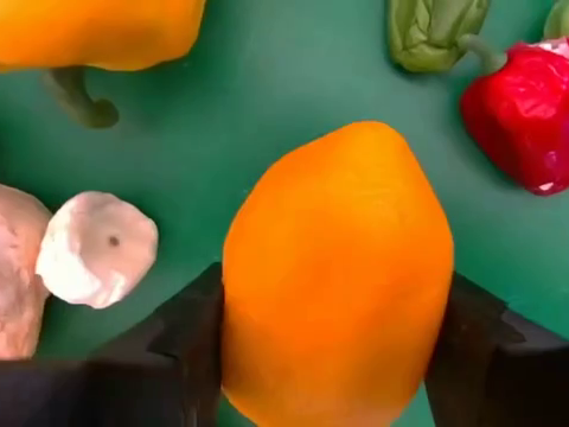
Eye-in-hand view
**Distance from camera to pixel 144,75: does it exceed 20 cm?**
no

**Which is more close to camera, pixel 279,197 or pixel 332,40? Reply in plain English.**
That's pixel 279,197.

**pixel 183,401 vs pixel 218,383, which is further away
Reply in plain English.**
That's pixel 218,383.

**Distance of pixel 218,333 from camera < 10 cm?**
yes

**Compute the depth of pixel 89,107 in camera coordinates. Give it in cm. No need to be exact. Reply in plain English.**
I'd say 12 cm.

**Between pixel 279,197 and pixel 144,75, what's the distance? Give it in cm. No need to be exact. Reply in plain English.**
Looks like 7 cm.

